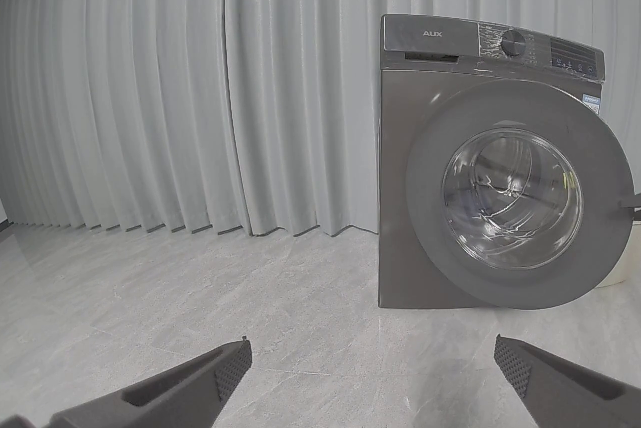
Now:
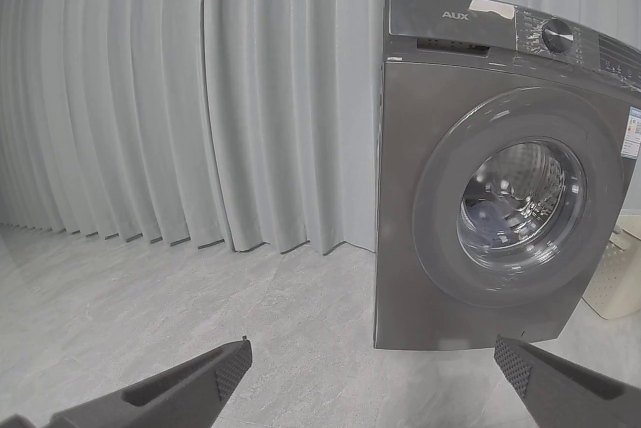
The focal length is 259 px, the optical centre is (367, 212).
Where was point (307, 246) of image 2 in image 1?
[317, 229]
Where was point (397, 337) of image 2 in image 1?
[398, 300]
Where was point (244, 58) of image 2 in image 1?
[261, 65]
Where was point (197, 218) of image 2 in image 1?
[218, 207]
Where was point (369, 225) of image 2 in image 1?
[372, 209]
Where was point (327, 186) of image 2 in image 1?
[335, 175]
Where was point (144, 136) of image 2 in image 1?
[169, 133]
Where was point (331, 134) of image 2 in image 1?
[338, 129]
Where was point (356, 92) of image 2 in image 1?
[359, 93]
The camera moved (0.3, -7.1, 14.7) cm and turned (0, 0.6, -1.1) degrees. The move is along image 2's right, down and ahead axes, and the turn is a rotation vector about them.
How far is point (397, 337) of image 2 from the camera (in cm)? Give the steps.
Same point in image 1: (398, 300)
Lens distortion: too large to triangulate
Depth by eye: about 65.4 cm
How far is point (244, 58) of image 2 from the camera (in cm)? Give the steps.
Same point in image 1: (261, 65)
Lens distortion: too large to triangulate
Depth by eye: about 81.3 cm
